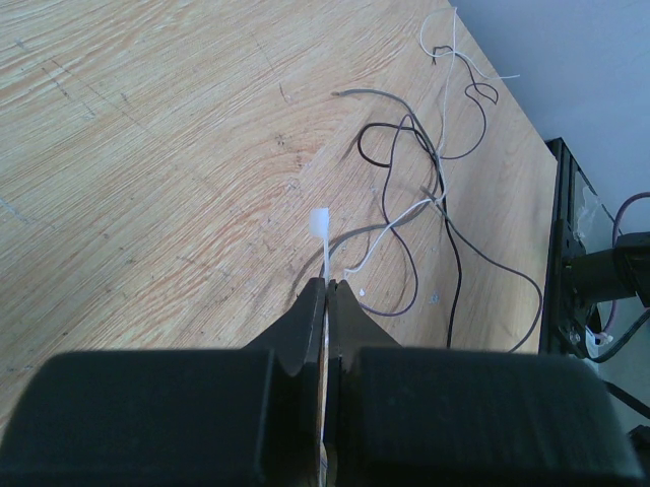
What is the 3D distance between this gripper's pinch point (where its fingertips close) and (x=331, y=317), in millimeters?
48

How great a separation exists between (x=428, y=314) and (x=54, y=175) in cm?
27.3

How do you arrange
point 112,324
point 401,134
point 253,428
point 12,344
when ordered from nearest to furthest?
point 253,428, point 12,344, point 112,324, point 401,134

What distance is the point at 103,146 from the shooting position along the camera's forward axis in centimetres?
20.5

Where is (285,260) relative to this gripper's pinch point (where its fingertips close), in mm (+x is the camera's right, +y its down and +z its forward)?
(-19, -8, 107)

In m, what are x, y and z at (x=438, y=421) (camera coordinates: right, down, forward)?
(0.009, 0.014, 0.030)

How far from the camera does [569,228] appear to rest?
0.574 meters

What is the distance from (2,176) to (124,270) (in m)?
0.065

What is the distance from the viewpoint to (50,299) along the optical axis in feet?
0.562

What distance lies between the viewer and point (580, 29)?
58.6 centimetres

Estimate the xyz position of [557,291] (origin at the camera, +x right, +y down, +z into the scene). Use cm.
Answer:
(28.4, 5.8, 48.4)

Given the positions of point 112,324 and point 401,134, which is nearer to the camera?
point 112,324

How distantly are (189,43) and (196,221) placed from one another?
126mm

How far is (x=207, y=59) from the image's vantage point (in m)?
0.265

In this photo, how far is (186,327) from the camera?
0.204 metres

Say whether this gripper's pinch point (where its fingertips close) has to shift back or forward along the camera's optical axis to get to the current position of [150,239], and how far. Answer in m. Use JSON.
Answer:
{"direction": "forward", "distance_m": 0.057}

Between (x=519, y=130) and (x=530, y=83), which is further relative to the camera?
(x=530, y=83)

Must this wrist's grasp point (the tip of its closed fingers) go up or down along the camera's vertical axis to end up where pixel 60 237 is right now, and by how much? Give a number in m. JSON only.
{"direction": "up", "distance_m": 0.021}

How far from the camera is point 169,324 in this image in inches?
7.86

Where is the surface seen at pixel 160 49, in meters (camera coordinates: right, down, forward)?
(-0.102, -0.121, 0.245)

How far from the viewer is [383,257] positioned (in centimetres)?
31.6

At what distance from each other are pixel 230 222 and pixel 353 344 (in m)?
0.171

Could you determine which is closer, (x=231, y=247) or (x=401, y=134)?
(x=231, y=247)

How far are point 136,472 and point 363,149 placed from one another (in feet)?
1.084

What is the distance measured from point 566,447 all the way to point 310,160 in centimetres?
28.0

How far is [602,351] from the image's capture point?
20.80 inches

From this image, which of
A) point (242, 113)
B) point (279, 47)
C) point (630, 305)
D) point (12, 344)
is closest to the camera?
point (12, 344)
